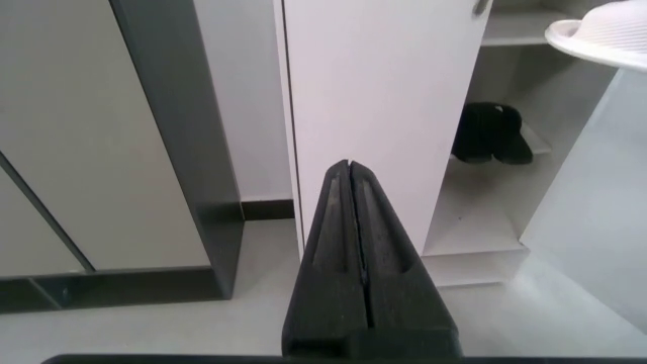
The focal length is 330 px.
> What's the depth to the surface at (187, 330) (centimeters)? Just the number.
78.2
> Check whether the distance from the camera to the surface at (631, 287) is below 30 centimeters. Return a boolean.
false
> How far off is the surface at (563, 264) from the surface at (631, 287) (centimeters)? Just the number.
10.7
